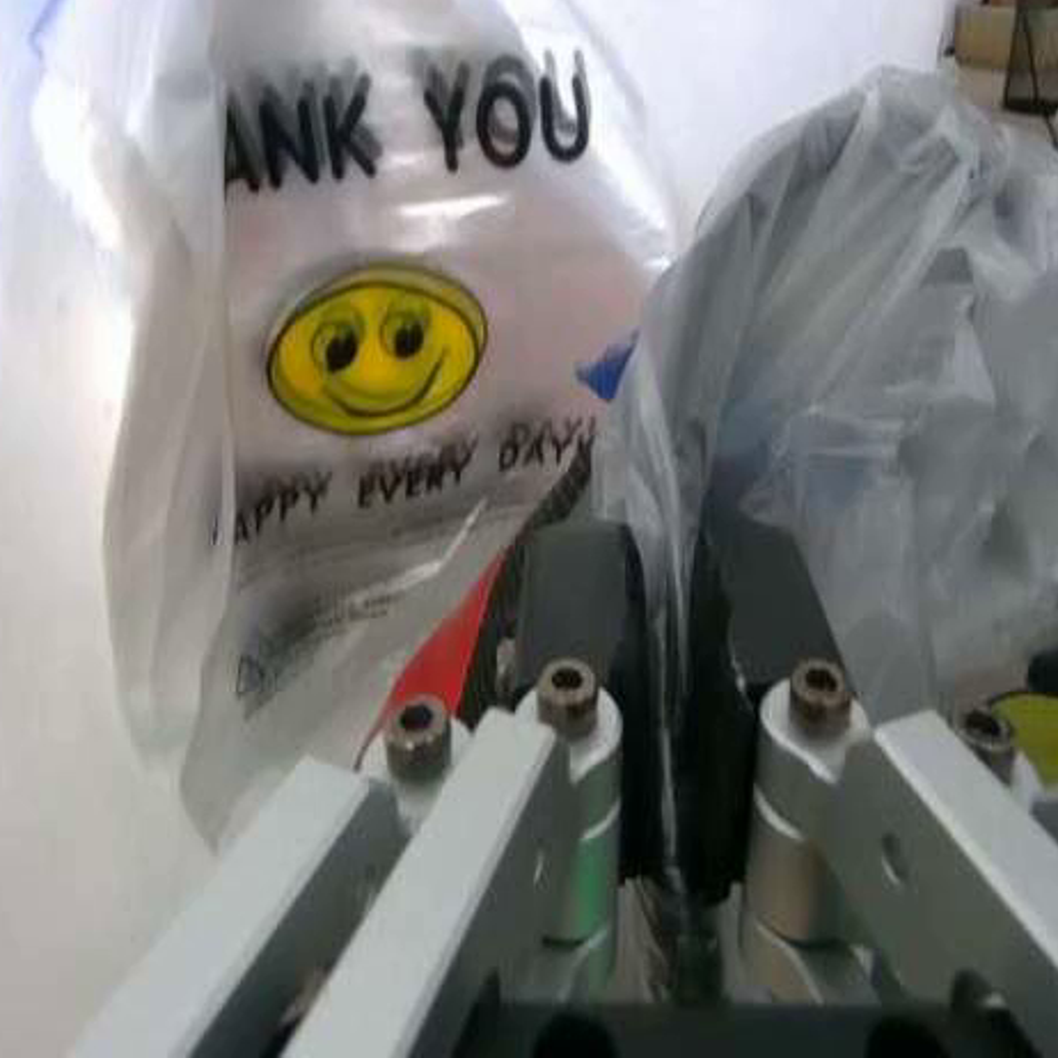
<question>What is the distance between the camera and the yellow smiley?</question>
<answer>~39.1 centimetres</answer>
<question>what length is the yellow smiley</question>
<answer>~10.7 centimetres</answer>
